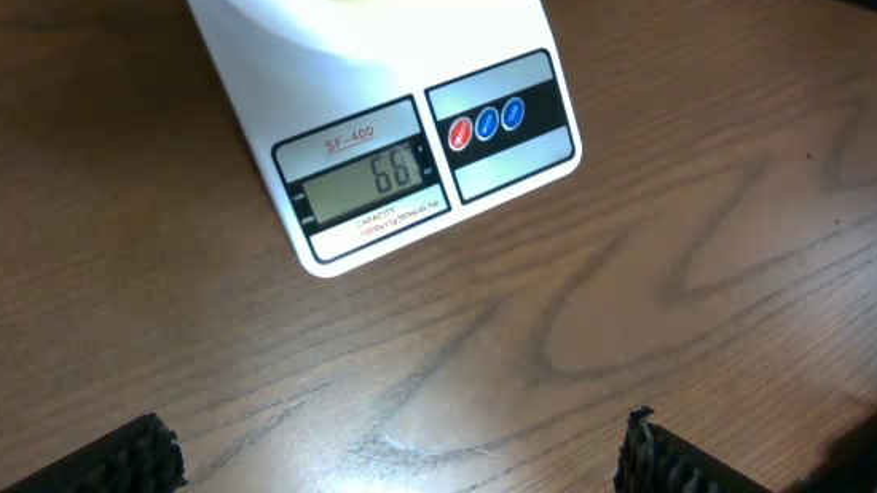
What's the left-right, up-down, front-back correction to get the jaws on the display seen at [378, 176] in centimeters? 1 cm to the left / 1 cm up / 15 cm forward.
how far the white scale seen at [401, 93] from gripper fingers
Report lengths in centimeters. Approximately 17 cm.
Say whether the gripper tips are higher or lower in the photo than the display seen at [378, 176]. Lower.
